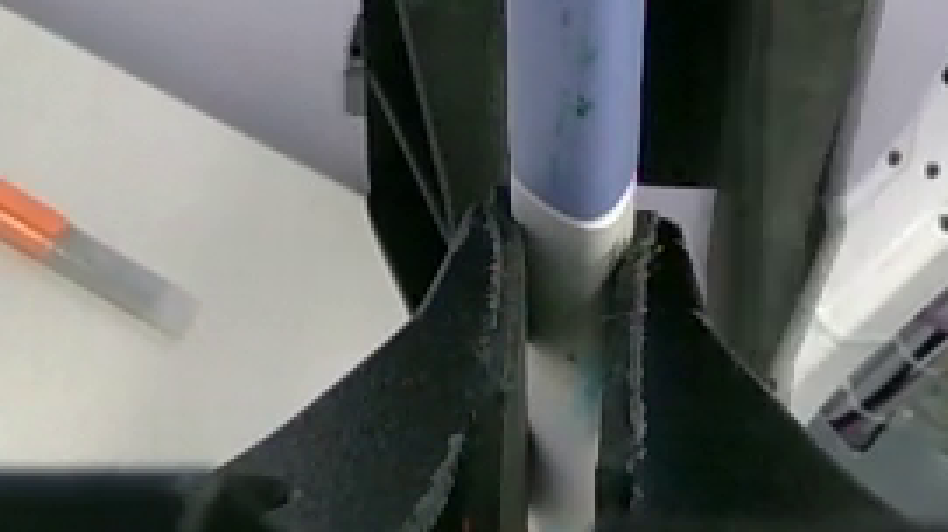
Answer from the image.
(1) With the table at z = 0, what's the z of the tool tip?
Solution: 40.4 centimetres
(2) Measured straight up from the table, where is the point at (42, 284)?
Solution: 0.0 centimetres
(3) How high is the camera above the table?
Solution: 48.0 centimetres
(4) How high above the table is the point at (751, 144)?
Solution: 41.1 centimetres
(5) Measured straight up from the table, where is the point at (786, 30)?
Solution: 42.4 centimetres
